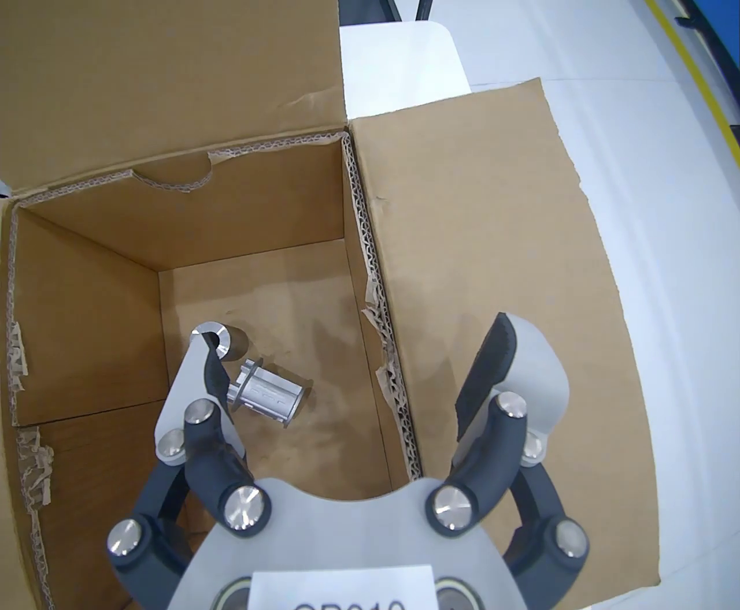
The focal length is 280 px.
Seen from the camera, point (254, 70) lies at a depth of 13.7 cm.
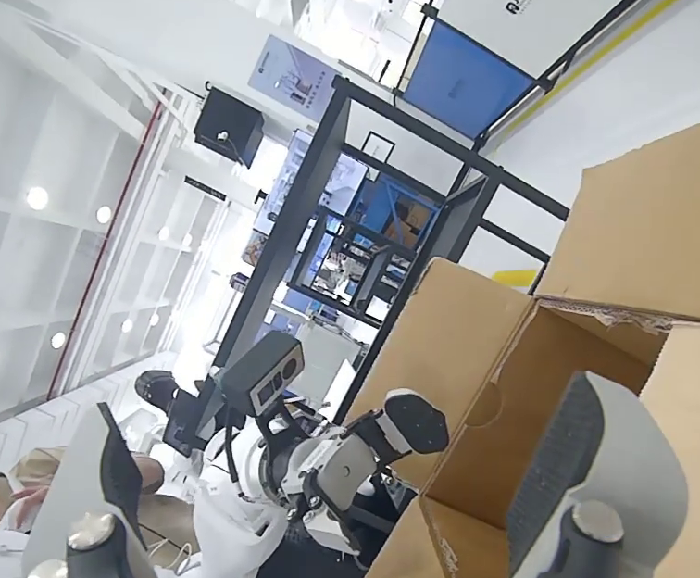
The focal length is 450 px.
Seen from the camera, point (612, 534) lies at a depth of 6.4 cm.
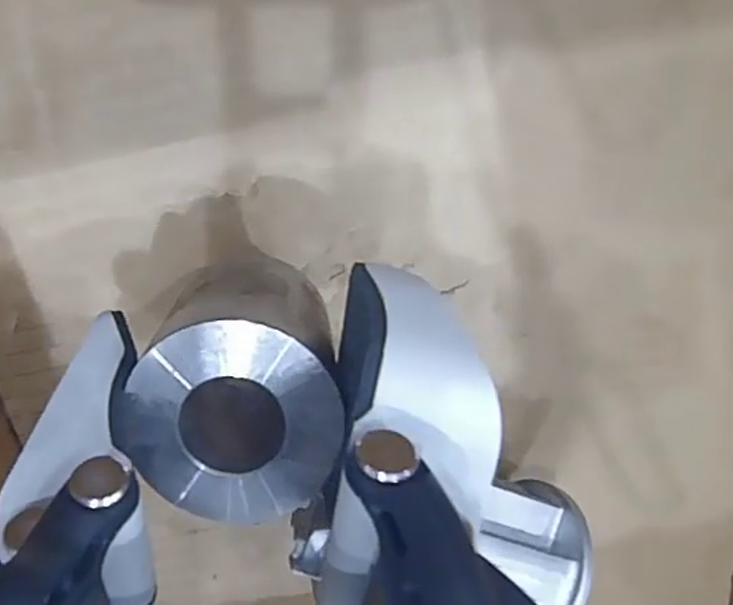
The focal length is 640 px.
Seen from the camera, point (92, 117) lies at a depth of 14.8 cm.
